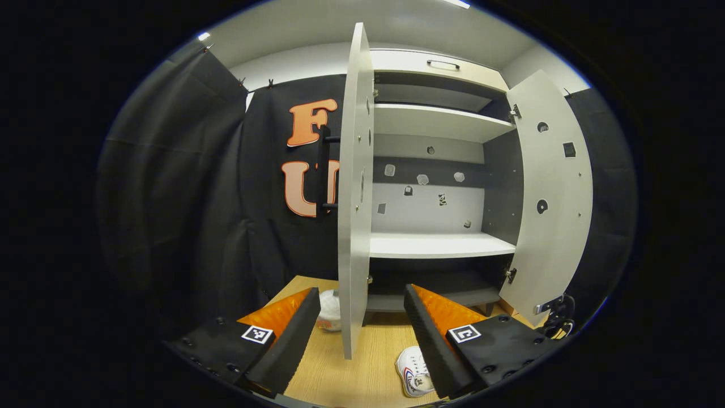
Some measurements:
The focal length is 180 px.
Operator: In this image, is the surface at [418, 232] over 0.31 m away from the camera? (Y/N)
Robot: Y
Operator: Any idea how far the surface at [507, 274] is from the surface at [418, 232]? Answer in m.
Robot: 0.419 m
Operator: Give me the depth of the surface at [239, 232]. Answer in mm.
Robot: 798 mm
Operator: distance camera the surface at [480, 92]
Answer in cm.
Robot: 48.3 cm
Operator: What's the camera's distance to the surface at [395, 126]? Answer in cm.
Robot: 64.6 cm
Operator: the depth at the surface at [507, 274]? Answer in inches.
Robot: 16.3 in
